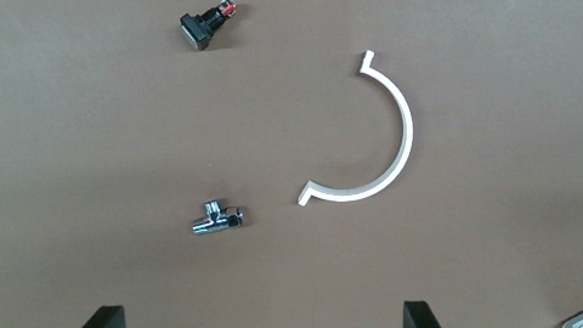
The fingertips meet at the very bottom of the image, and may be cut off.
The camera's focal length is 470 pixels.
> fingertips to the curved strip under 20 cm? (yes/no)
no
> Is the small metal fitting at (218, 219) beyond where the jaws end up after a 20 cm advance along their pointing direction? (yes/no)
yes
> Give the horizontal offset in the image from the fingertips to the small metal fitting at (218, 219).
8.3 cm to the left
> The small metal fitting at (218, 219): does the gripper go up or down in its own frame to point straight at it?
down
